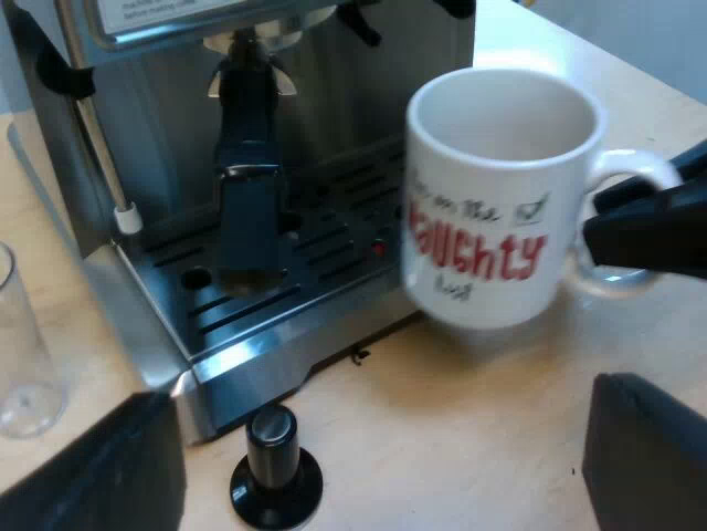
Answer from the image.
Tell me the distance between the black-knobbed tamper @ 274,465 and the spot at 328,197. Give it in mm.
201
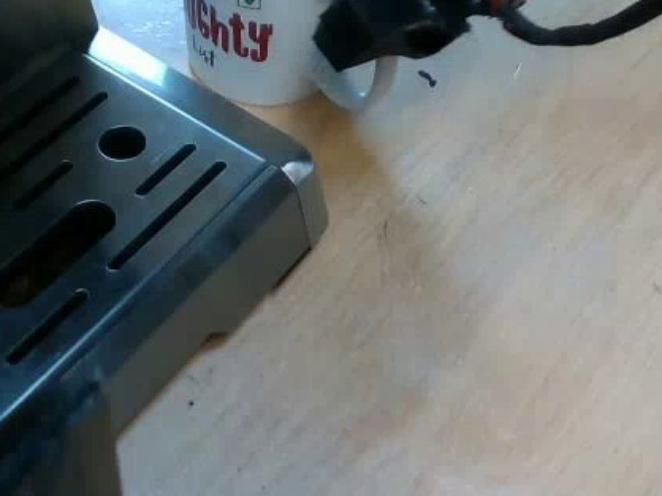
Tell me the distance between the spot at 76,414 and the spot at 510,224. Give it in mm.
373
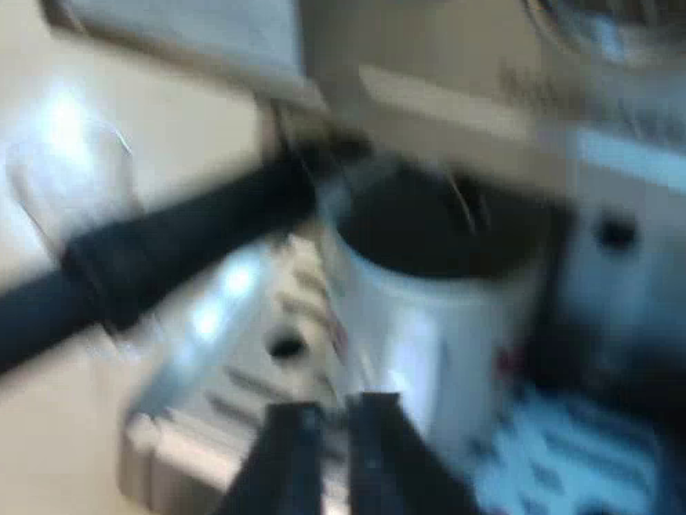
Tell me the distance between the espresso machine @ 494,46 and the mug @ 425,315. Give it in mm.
120
